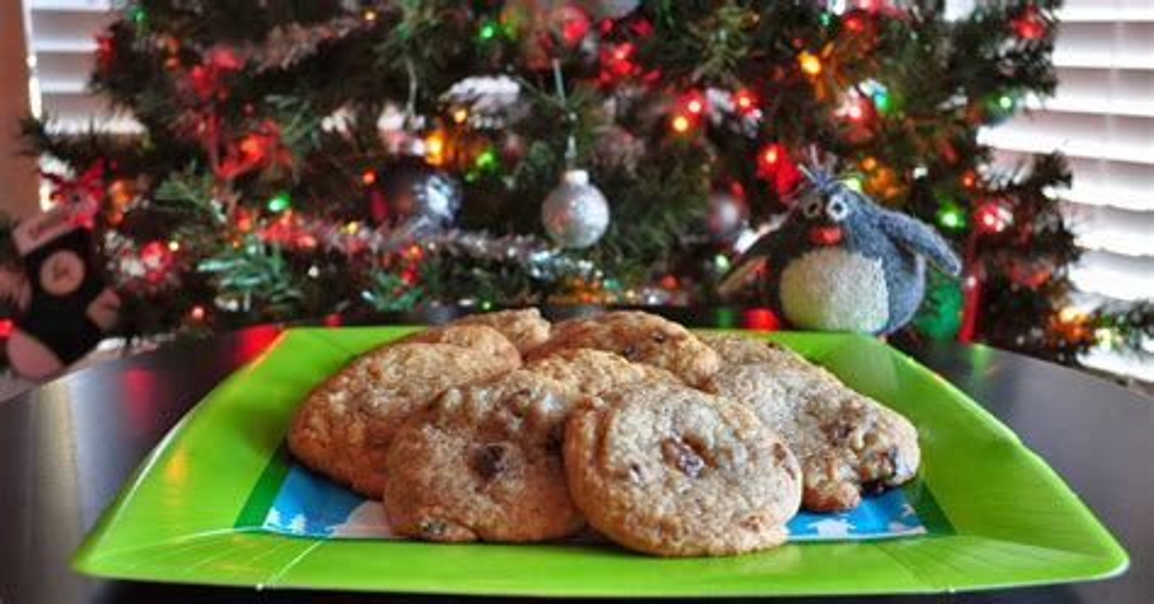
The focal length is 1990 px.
What's your best estimate of how long the stack of cookie at (x=597, y=432) is (metres)?

0.196 meters

If I'm looking through this camera, how far away is the stack of cookie at (x=597, y=432) (metres)?

0.607 meters

What would the cookie at (x=680, y=471) measure tip to tip (metres)?

0.073 meters

